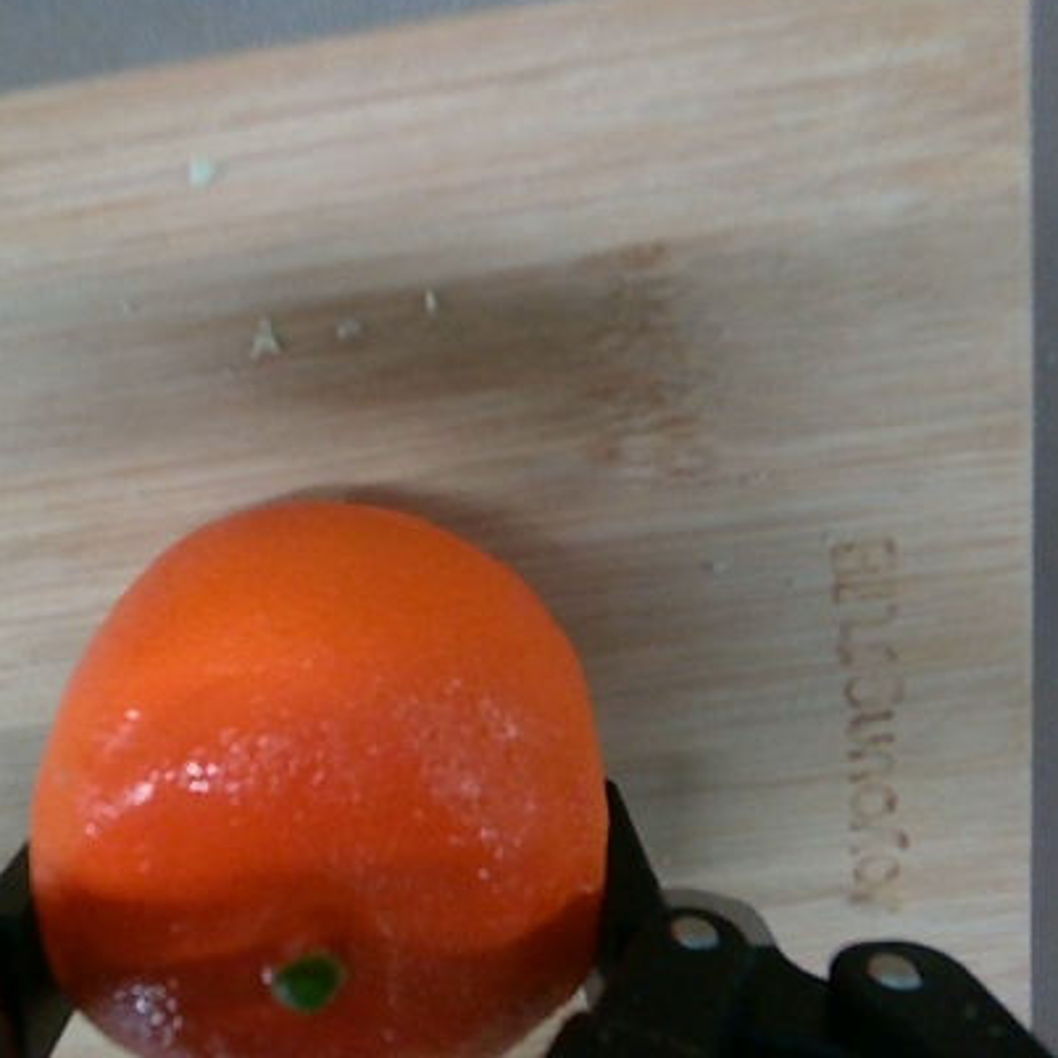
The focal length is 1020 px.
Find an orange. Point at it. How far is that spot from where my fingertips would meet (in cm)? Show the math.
Where the fingertips would meet: at (341, 823), depth ≈ 16.4 cm
Orange: at (319, 835), depth ≈ 10.9 cm
Forward = object depth - fingertip depth = 10.9 - 16.4 = -5.5 cm
Right of the fingertips ≈ 0.1 cm
Down from the fingertips ≈ -2.0 cm
Straight-line distance = sqrt(forward^2 + right^2 + down^2) = sqrt((-5.5)^2 + 0.1^2 + (-2.0)^2) = 5.9 cm
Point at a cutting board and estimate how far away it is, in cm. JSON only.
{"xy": [635, 282], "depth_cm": 14.6}
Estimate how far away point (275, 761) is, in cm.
10.9
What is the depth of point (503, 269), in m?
0.147
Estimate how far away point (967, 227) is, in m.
0.143
